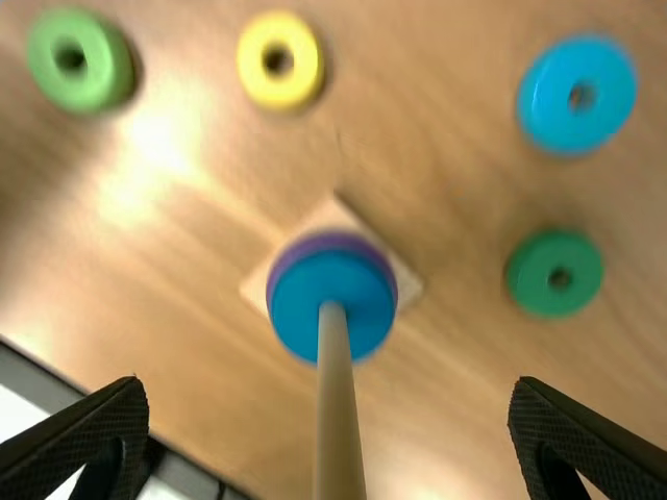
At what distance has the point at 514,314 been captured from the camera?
0.279m

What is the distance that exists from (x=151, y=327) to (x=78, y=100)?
150 millimetres

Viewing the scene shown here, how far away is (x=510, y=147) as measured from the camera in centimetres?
24.8

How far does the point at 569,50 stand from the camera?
21.6 cm

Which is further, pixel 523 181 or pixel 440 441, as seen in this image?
pixel 440 441

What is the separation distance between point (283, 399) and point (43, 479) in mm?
246

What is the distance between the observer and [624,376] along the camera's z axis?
0.960ft

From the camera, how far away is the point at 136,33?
0.758ft

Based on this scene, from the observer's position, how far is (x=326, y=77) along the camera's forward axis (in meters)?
0.237

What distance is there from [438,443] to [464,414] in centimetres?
3.2

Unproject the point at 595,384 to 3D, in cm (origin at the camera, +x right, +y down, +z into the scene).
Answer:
(19.8, 9.8, 29.4)

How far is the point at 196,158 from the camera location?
25.0 centimetres

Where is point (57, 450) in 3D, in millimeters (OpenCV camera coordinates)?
(-44, 33, 65)

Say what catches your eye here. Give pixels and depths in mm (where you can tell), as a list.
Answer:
- light blue ring (577,93)
- peg (340,428): 124 mm

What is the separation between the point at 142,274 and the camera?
27.1 cm

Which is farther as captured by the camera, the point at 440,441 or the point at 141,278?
the point at 440,441

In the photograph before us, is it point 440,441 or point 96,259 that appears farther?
point 440,441

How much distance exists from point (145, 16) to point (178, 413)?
0.266 m
